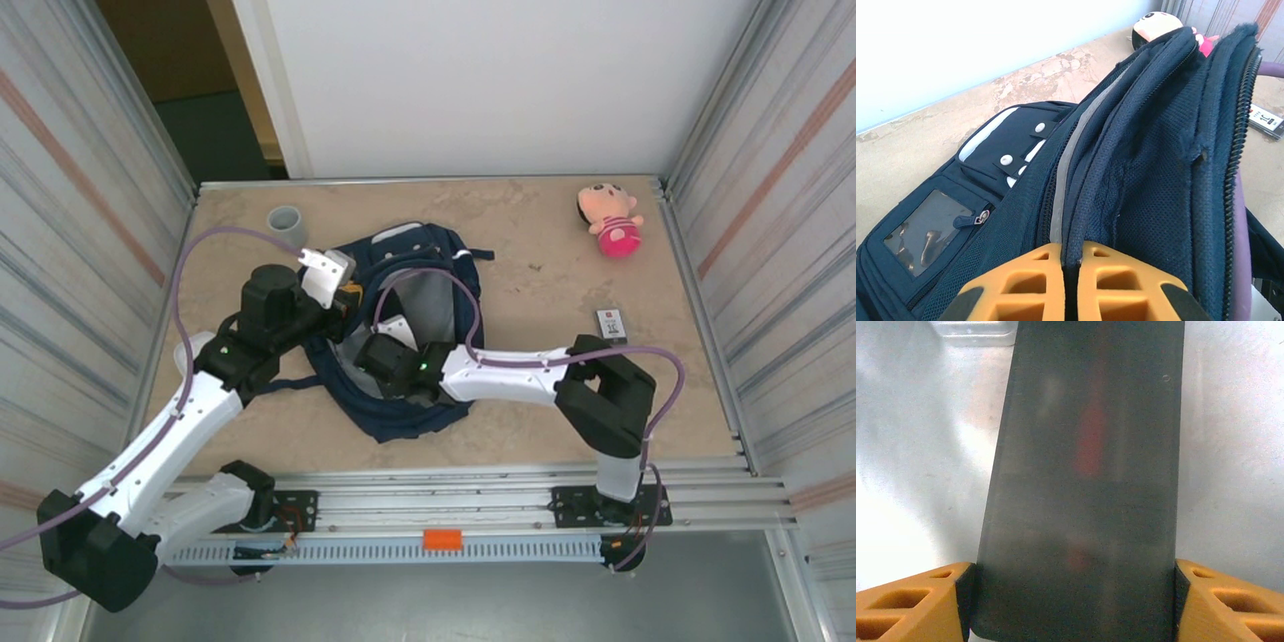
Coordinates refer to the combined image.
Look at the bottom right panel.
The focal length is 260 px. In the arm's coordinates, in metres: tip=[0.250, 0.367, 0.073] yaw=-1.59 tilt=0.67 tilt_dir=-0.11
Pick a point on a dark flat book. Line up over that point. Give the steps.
Dark flat book: at (1083, 454)
Going straight down, the gripper lands at: (1073, 580)
Gap right in the picture ≈ 0.003 m
Gap up in the picture ≈ 0.043 m
Picture right, in the arm's axes = (cos(yaw), sin(yaw)) = (cos(-1.59), sin(-1.59)) = (-0.019, -1.000)
Picture up, in the arm's axes = (-sin(yaw), cos(yaw)) = (1.000, -0.019)
Move = gap right · picture right + gap up · picture up = 0.003 · (-0.019, -1.000) + 0.043 · (1.000, -0.019) = (0.043, -0.004) m
Goal = tip + move = (0.250, 0.367) + (0.043, -0.004) = (0.293, 0.363) m
Length of the move = √(0.043² + (-0.004)²) = 0.043 m
Lined up already (within 0.02 m)? 0.043 ≥ 0.02, so no
